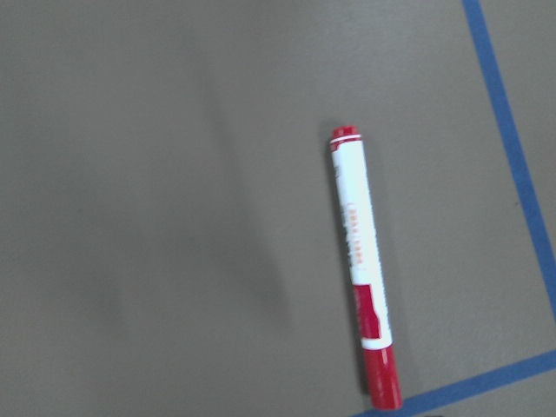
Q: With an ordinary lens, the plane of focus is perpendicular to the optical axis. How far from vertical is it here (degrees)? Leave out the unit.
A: 87
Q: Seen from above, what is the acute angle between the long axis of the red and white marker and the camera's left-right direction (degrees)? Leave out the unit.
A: 81
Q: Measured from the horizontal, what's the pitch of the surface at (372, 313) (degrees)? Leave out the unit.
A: 11
